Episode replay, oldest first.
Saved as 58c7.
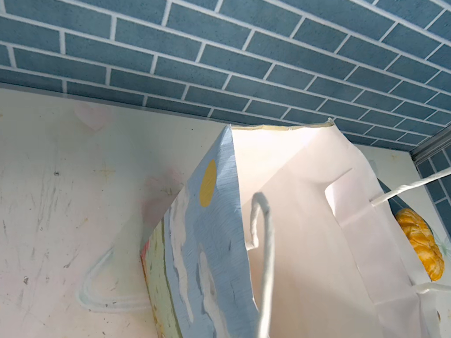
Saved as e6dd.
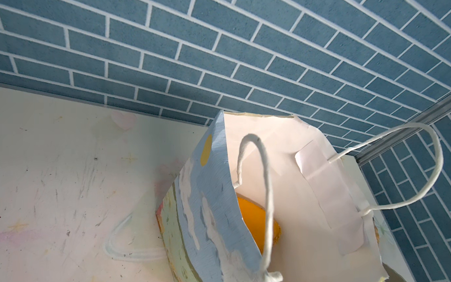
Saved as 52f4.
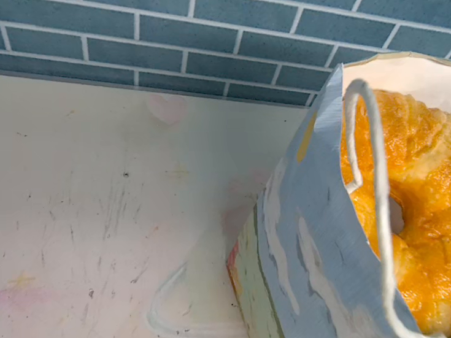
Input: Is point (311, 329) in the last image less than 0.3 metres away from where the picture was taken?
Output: yes
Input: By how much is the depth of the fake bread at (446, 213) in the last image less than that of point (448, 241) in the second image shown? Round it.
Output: 0.41 metres
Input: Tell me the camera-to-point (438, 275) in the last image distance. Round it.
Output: 0.21 metres
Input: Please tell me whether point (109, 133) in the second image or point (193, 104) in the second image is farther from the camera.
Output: point (193, 104) in the second image
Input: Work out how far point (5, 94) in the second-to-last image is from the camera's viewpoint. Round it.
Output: 0.41 metres
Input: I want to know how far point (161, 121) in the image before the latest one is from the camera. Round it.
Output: 0.54 metres
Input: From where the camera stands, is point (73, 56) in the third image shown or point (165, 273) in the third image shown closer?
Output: point (165, 273) in the third image shown
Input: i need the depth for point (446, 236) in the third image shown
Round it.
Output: 0.22 metres
